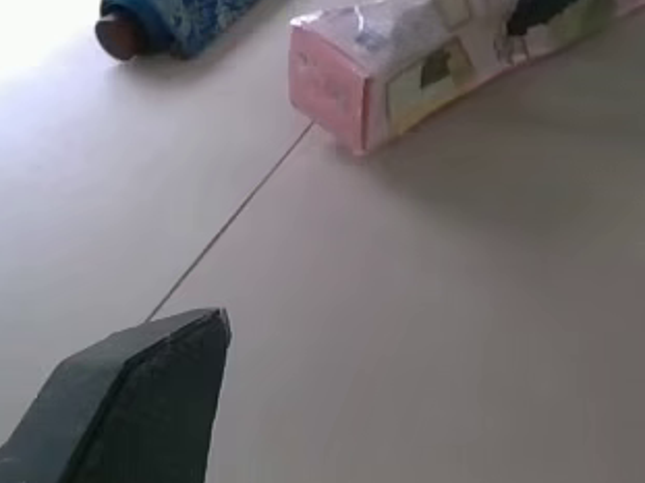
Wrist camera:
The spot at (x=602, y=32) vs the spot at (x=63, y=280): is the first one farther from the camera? Yes.
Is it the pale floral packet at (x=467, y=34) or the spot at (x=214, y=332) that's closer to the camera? The spot at (x=214, y=332).
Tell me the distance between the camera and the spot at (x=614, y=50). 17.4 inches.
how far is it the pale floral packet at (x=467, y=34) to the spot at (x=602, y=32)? 4.4 inches.
